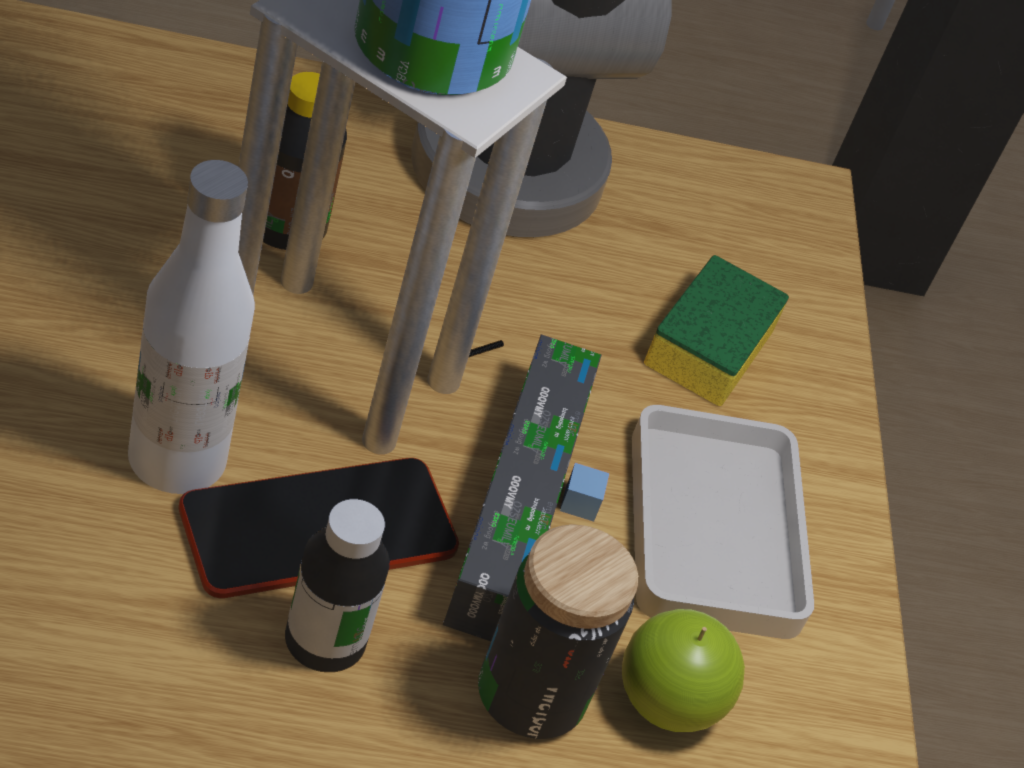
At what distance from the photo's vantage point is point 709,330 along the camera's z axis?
131.2cm

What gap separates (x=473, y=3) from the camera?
3.285ft

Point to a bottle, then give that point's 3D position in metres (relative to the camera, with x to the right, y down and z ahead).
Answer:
[338,589], at (-0.094, 0.111, 1.053)

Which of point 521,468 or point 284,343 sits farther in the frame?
point 284,343

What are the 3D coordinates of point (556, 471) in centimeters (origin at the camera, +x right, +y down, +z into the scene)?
(2.7, 5.3, 118.6)

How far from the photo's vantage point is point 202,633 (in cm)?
111.0

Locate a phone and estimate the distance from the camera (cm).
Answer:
[288, 509], 117.1 cm

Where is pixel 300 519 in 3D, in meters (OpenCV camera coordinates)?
(-0.127, 0.081, 1.168)

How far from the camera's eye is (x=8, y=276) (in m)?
1.256

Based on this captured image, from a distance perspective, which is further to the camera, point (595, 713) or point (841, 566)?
point (841, 566)

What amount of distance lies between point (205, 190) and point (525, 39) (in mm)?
324

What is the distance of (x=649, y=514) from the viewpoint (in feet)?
3.982

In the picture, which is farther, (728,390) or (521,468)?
(728,390)

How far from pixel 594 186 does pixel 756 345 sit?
0.173 meters

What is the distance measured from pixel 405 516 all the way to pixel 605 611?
203 mm

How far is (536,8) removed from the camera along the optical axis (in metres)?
1.254

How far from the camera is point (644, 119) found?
283.7cm

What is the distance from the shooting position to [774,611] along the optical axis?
1.185m

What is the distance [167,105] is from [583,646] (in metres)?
0.571
